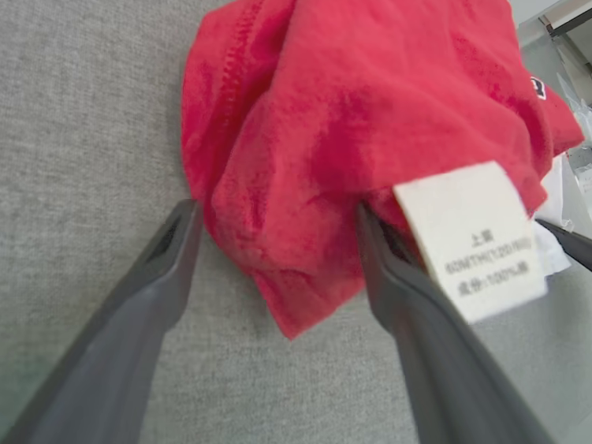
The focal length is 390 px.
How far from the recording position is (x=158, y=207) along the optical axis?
0.112 meters

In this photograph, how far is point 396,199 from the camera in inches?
3.51

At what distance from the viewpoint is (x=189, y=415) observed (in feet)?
0.358

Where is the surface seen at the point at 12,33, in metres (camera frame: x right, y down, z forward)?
(-0.076, -0.051, 0.093)

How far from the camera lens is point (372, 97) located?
90mm

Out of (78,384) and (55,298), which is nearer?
(78,384)

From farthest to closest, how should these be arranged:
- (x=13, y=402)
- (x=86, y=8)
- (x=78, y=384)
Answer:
1. (x=86, y=8)
2. (x=13, y=402)
3. (x=78, y=384)

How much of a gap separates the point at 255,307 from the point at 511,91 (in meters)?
0.134

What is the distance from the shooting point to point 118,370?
63 mm

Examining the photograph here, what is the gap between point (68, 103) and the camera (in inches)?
3.94

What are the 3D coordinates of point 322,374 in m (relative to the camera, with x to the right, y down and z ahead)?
(0.009, 0.055, 0.143)

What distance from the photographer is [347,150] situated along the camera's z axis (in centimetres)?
9.1

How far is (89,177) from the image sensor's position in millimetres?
100

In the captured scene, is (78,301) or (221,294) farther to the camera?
(221,294)

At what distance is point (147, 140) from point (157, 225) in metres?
0.026

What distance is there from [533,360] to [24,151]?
1.028 feet

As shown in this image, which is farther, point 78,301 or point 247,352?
point 247,352

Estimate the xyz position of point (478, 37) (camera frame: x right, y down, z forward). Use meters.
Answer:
(0.079, -0.080, 0.166)

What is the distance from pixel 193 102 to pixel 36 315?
0.068m

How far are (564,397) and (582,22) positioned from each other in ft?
15.750

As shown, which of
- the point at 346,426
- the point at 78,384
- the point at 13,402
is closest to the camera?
the point at 78,384

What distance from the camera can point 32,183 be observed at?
0.091m

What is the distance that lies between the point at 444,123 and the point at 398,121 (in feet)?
0.040
